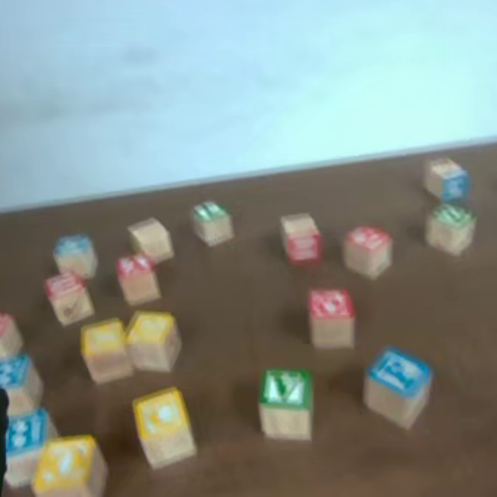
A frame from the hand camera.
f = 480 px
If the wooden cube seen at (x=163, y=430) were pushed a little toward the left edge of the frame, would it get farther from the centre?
Yes
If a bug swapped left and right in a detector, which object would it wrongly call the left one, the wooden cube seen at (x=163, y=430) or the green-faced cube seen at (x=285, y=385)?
The green-faced cube
